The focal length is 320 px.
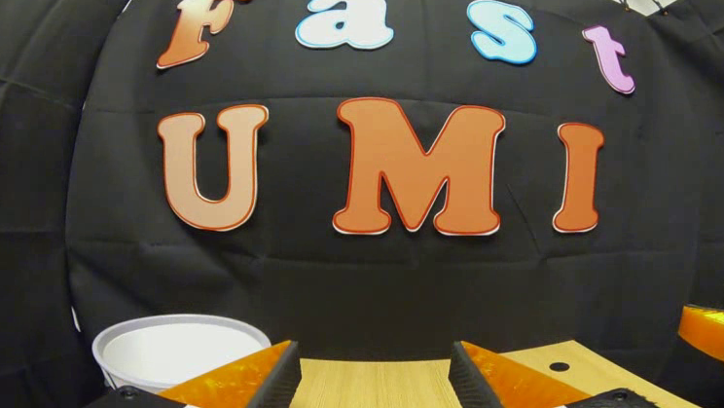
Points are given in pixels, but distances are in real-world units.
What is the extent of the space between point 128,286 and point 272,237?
474 millimetres

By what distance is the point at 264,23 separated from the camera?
65.4 centimetres

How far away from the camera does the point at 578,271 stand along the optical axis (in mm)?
641

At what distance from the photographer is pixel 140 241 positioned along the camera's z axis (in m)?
0.65

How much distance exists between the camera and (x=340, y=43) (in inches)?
25.37

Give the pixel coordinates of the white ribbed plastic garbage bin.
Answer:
(178, 352)

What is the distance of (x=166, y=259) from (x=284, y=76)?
57.7 centimetres

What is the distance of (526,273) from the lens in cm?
64.5

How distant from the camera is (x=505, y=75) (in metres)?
0.64

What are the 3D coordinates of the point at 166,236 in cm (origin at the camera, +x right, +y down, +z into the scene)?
(-48.4, 8.9, 66.0)

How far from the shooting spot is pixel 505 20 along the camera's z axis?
0.63 meters

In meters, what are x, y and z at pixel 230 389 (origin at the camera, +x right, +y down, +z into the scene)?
(-0.050, 0.079, 0.089)

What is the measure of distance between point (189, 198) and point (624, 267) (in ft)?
3.85

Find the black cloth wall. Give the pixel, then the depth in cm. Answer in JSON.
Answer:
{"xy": [382, 278], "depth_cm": 65.7}

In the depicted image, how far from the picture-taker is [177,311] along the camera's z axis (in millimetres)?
661

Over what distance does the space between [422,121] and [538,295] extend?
1.802ft
